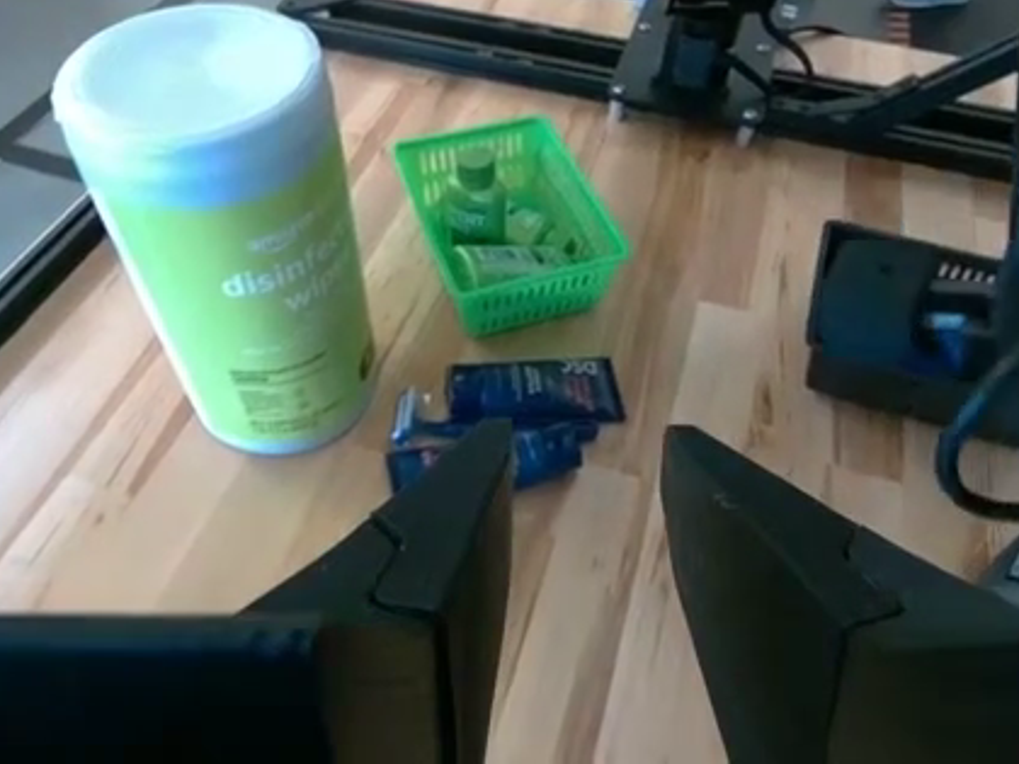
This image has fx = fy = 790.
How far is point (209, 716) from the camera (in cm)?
3.5
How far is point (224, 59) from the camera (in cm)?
31.5
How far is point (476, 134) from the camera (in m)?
0.547
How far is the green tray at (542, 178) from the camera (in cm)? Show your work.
Physical size ≈ 11.1 cm
Edges: (433, 250), (591, 187)
Size in pixels = √((591 - 433)² + (250 - 187)²) = 170 px
Distance from the camera = focal length × physical size / size in pixels = 790 × 11.1 / 170 = 51.6 cm
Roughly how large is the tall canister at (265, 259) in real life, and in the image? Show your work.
Physical size ≈ 22.5 cm
Edges: (156, 12), (342, 431)
Size in pixels = √((342 - 156)² + (431 - 12)²) = 458 px
